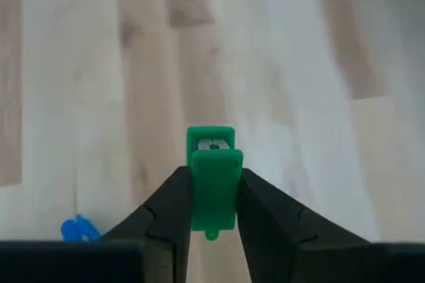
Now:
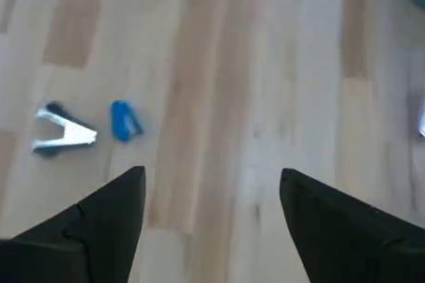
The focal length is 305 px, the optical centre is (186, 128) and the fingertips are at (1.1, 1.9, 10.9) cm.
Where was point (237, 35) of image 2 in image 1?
[201, 82]
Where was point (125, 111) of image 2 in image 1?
[82, 231]
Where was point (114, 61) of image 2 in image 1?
[55, 161]
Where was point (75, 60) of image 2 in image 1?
[7, 175]
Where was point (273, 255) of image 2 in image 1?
out of view
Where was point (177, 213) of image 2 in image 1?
out of view
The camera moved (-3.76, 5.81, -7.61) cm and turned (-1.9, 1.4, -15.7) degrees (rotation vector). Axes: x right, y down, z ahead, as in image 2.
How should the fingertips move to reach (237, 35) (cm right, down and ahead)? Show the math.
In image 1: (201, 82)
Lens distortion: small
With the camera's turn undone = (201, 82) rotated by (1.9, -1.4, 15.7) degrees = (207, 77)
Disparity in y = 77 - 35 = 42 px
Pixels from centre = 77 - 128 = -51 px
Depth = (focal length * move down - pixels from centre * move ahead) / disparity = (305 * 5.81 - (-51) * (-7.61)) / 42 = (1772.05 - 388.11) / 42 = 1383.94 / 42 = 33.0 cm
Right of the camera = (x - centre x) * depth / focal length = (237 - 186) * 33.0 / 305 = 5.5 cm
Down from the camera = (y - centre y) * depth / focal length = (35 - 128) * 33.0 / 305 = -10.1 cm
From the fingertips = (right, down, depth) - fingertips = (5.5, -10.1, 33.0) - (1.1, 1.9, 10.9) = (4.4, -12.0, 22.1) cm
Between the fingers? no
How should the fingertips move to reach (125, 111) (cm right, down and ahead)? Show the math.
In image 1: (82, 231)
Lens distortion: small
With the camera's turn undone = (82, 231) rotated by (1.9, -1.4, 15.7) degrees = (52, 188)
Disparity in y = 188 - 111 = 77 px
Pixels from centre = 188 - 128 = 60 px
Depth = (focal length * move down - pixels from centre * move ahead) / disparity = (305 * 5.81 - 60 * (-7.61)) / 77 = (1772.05 - (-456.6)) / 77 = 2228.65 / 77 = 28.9 cm
Right of the camera = (x - centre x) * depth / focal length = (125 - 186) * 28.9 / 305 = -5.8 cm
Down from the camera = (y - centre y) * depth / focal length = (111 - 128) * 28.9 / 305 = -1.6 cm
From the fingertips = (right, down, depth) - fingertips = (-5.8, -1.6, 28.9) - (1.1, 1.9, 10.9) = (-6.9, -3.5, 18.0) cm
Between the fingers? no
